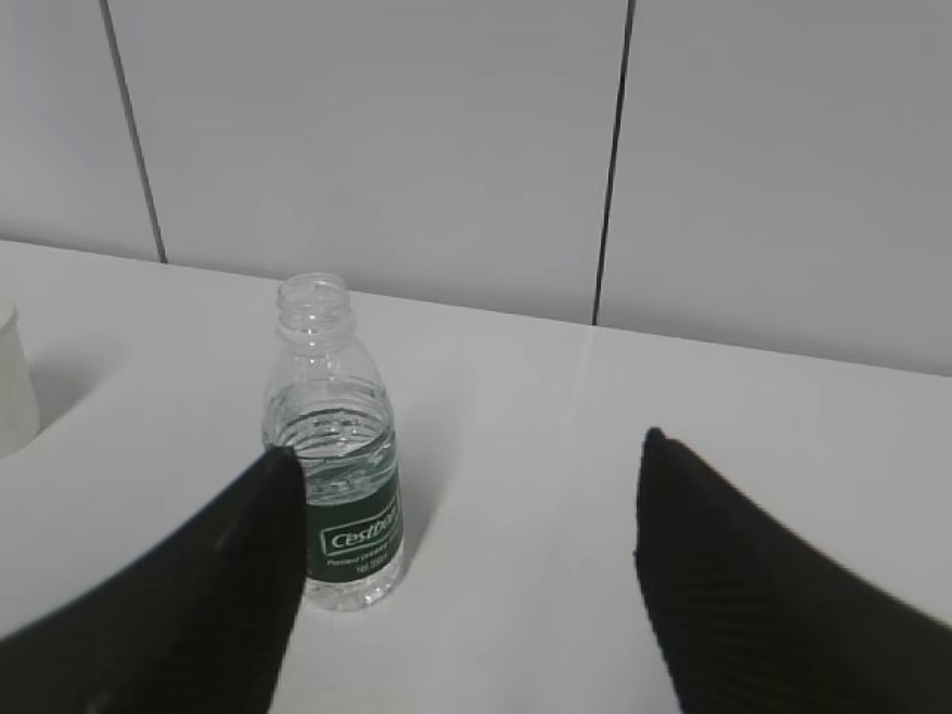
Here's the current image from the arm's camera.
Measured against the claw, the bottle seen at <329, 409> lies left.
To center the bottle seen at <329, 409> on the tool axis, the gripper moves 2.4 inches left and 3.6 inches down.
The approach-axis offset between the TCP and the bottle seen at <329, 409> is 7.1 inches.
